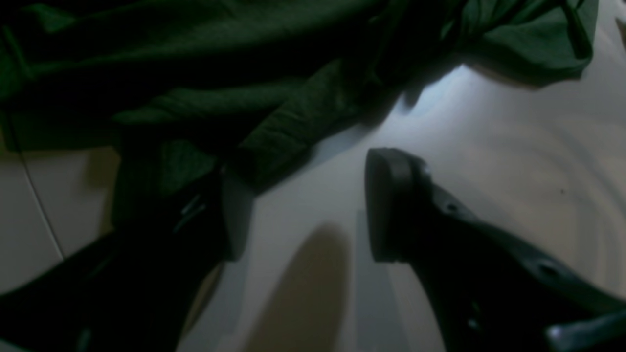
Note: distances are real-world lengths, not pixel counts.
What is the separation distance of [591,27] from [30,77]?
0.326m

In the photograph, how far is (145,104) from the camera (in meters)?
0.116

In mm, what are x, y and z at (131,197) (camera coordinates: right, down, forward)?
(-74, 7, 104)

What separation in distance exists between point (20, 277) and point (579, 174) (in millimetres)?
287

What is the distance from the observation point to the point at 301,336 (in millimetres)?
112

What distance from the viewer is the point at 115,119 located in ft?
0.370

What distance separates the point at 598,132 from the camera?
17.1 centimetres

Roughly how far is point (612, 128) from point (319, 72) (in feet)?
0.662

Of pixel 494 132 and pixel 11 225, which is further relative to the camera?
pixel 494 132

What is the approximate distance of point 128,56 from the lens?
0.112m

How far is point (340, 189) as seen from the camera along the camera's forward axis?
0.135 m

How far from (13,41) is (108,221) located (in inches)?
3.61

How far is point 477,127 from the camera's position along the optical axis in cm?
15.9

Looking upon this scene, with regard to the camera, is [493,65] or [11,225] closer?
[11,225]

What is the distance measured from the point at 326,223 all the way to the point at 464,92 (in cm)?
12.2

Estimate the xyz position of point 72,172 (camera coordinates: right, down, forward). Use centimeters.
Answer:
(-11.3, -0.3, 12.1)

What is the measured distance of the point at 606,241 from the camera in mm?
146

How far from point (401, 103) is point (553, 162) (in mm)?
99

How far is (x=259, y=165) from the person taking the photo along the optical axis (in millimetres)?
118

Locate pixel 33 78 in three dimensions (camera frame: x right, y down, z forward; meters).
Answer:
(-0.121, -0.043, 0.110)
